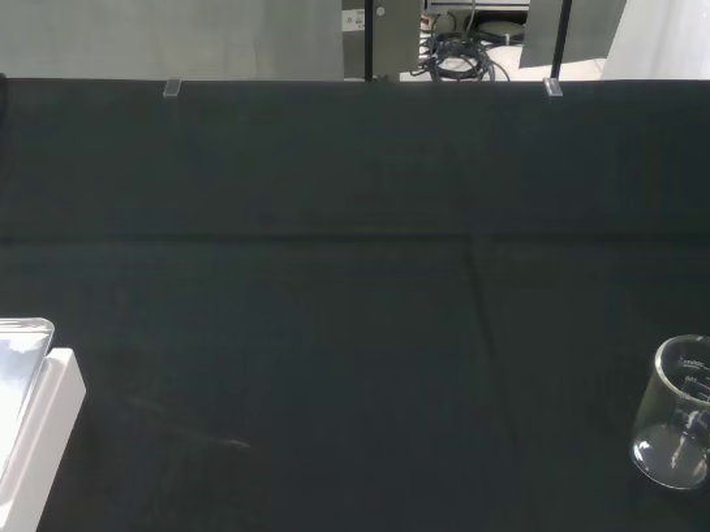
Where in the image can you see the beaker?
(693, 412)

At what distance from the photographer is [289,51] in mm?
2043

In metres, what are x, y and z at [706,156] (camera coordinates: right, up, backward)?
(0.418, 0.130, -0.953)

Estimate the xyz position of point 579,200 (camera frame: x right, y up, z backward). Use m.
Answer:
(0.248, 0.072, -0.882)

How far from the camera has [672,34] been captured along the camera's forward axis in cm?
179.0

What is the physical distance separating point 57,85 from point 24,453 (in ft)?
2.182

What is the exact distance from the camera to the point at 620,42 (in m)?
2.064

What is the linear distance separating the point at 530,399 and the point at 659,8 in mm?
1481

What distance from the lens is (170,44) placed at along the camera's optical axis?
197.1 cm

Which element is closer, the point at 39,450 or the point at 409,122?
the point at 39,450

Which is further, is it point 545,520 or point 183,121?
point 183,121

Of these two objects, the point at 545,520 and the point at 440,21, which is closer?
the point at 545,520

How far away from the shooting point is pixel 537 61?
7.164ft

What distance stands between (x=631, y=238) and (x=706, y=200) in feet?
0.395

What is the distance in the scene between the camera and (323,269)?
0.792 m

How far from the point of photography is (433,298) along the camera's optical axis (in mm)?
760

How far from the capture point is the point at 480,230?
84.1cm

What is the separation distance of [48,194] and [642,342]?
2.086ft
